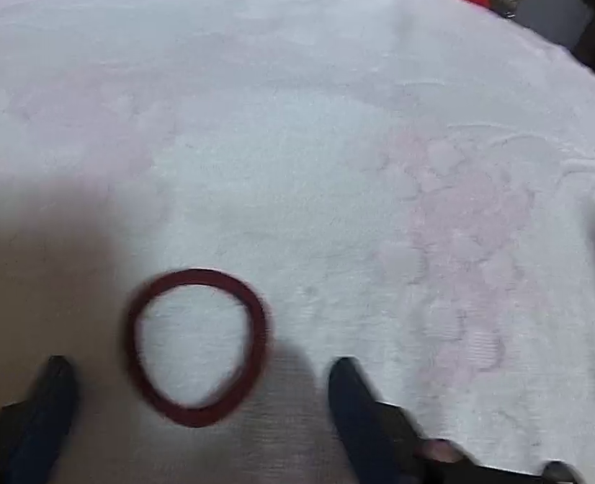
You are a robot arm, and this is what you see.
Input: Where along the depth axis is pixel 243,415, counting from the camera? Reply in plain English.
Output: 11.7 cm or so.
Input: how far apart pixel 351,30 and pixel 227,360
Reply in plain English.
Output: About 25.7 cm apart.
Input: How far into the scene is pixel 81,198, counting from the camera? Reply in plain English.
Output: Approximately 14.4 cm.
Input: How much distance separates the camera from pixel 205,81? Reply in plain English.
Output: Somewhere near 20.3 cm.
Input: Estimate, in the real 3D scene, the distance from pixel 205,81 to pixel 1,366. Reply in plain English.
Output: ~15.9 cm
